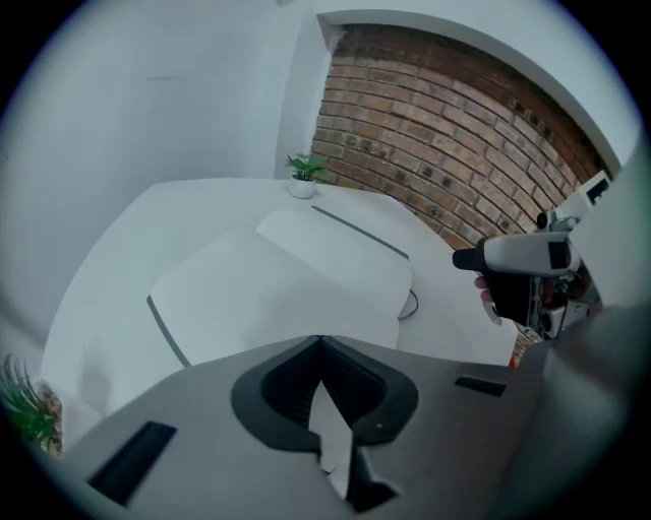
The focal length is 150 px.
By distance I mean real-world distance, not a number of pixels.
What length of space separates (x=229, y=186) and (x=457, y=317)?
1.706ft

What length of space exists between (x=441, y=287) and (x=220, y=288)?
12.65 inches

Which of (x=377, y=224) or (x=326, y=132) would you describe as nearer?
(x=377, y=224)

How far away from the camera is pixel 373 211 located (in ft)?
1.260

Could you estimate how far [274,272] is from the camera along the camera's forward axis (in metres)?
0.162

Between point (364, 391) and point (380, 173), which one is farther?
point (380, 173)

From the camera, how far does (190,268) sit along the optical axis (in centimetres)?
13.9

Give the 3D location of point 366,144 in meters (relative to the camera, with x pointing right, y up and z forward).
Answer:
(0.176, 0.451, 0.515)

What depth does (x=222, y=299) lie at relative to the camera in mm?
125

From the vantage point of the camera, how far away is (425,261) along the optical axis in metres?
0.272

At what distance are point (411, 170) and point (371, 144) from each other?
7.18 inches

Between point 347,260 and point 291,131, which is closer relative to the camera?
point 347,260

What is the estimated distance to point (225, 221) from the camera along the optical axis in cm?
21.6

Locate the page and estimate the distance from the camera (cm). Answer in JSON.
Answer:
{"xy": [296, 284], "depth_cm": 15.7}

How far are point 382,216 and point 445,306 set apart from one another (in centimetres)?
25.7

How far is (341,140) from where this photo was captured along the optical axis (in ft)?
1.811

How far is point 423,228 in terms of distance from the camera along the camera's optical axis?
16.24 inches

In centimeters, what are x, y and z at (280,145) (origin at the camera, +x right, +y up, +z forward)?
(-16.5, 44.4, 51.5)
